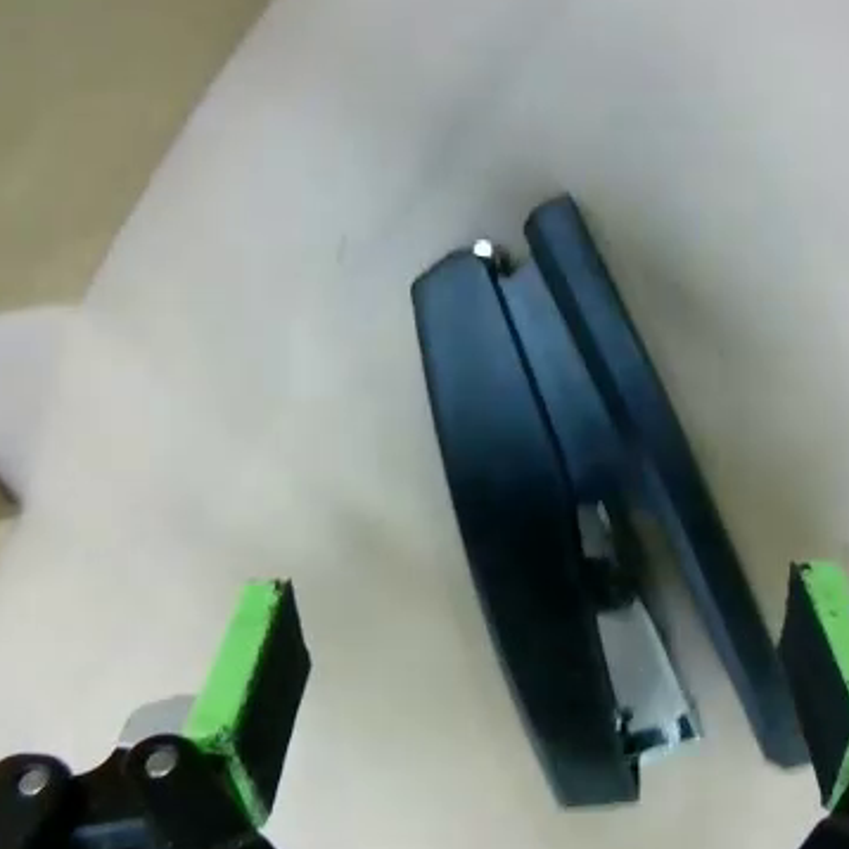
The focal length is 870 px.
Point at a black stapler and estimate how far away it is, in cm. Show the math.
Pixel: (563, 442)
Edges: (467, 560), (698, 473)
Apparent size = √((698 − 467)² + (560 − 473)²) = 247 px
Real size ≈ 4.4 cm
Distance from the camera = focal length × real size / apparent size = 870 × 4.4 / 247 = 15.5 cm
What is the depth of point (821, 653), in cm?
11.4
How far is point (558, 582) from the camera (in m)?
0.15
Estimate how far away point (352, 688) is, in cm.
18.9
